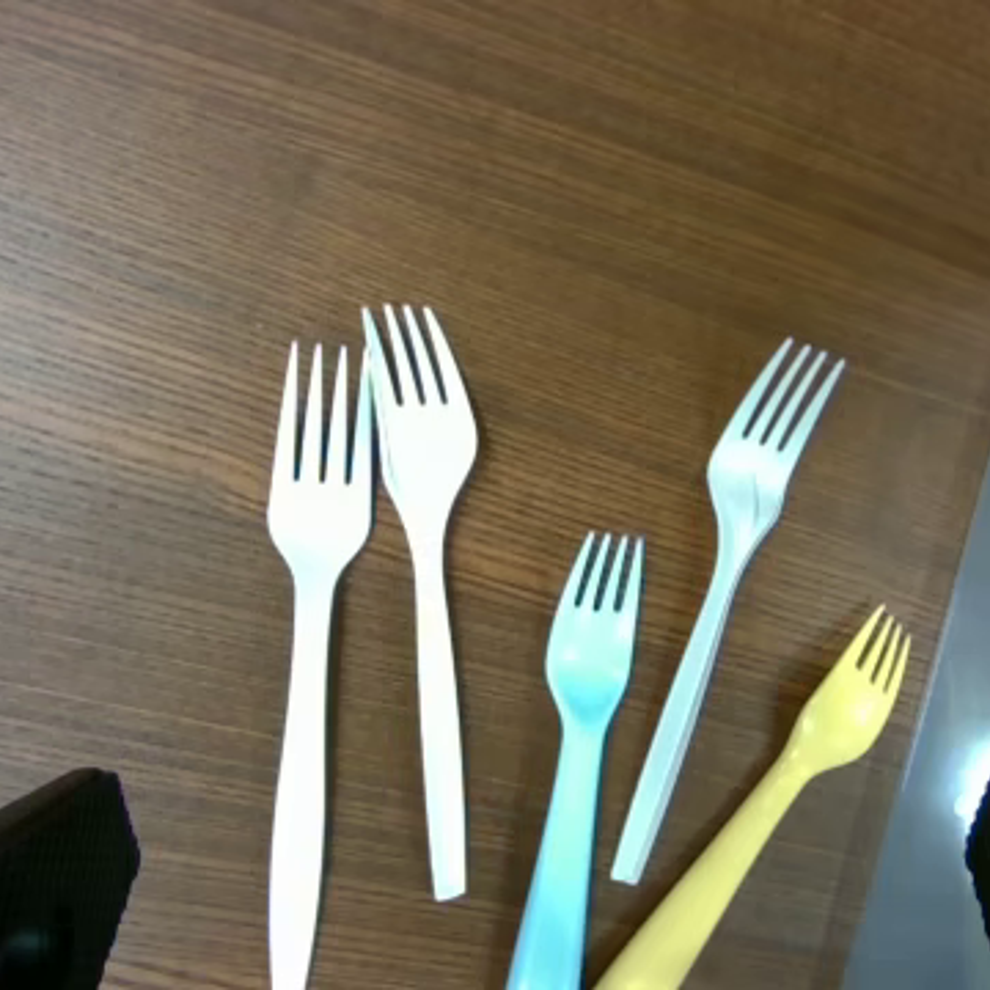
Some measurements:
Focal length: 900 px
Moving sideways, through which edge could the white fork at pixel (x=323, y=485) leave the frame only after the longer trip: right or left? right
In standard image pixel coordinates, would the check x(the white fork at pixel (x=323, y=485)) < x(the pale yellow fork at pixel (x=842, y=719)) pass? yes
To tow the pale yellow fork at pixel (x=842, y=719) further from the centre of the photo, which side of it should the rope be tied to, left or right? right
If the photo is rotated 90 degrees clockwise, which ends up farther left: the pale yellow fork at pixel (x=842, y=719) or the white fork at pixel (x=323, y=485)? the pale yellow fork
